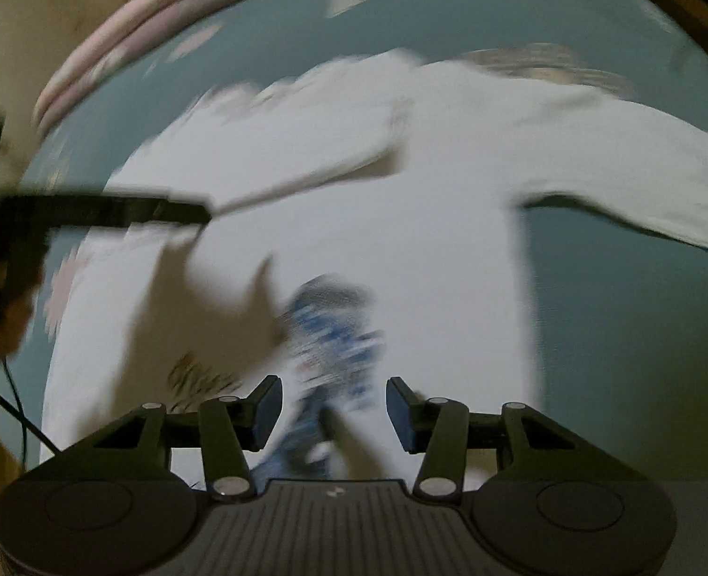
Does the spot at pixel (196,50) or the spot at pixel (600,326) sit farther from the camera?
The spot at pixel (196,50).

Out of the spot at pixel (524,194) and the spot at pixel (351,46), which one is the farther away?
The spot at pixel (351,46).

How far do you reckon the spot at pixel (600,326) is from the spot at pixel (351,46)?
14.5 inches.

